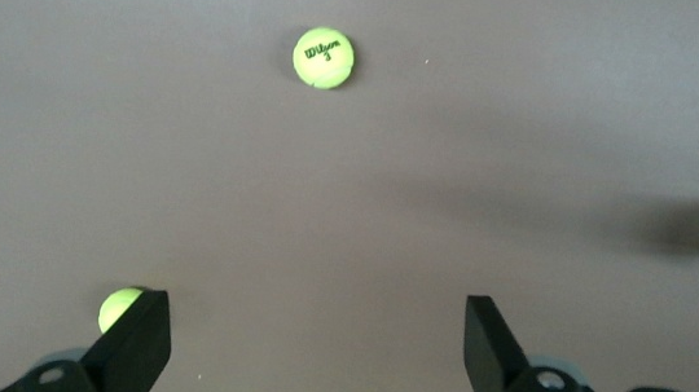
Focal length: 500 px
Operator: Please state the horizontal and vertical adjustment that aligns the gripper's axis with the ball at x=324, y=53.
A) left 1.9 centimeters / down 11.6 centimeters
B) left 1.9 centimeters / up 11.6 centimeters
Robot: B
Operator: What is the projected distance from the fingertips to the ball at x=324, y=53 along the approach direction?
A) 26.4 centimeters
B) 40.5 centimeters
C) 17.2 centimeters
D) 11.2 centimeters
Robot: B
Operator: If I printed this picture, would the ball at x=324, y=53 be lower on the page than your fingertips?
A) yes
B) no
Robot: B
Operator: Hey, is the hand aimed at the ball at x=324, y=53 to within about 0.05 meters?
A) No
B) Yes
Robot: A
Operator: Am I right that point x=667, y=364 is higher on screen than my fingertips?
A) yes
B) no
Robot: B
